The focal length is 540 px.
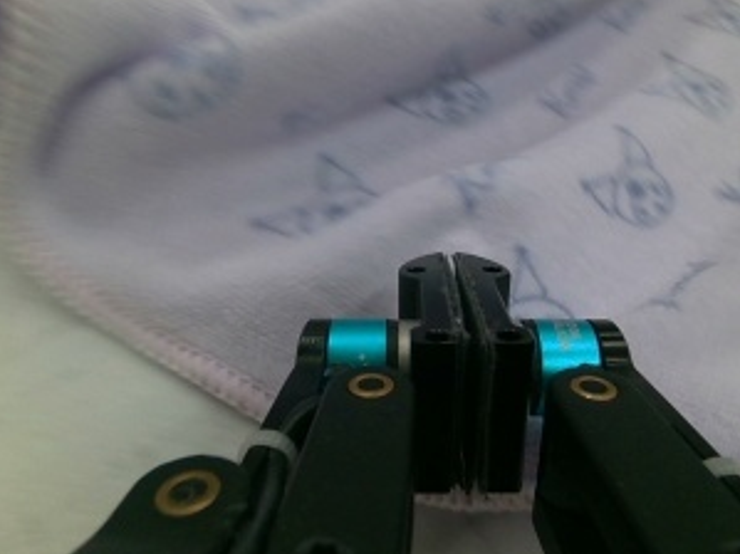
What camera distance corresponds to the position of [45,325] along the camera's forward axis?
0.324ft

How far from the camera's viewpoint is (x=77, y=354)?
0.094 metres

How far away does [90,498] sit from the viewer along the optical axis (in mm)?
98

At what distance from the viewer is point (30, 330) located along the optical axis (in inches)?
4.20

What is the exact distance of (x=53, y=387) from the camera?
0.108 m

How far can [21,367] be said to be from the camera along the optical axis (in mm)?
109

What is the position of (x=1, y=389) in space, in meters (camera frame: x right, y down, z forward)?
(-0.071, 0.022, 0.107)

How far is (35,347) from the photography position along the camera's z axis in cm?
10.9

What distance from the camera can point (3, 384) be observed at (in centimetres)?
10.7

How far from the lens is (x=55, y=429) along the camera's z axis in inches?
4.08
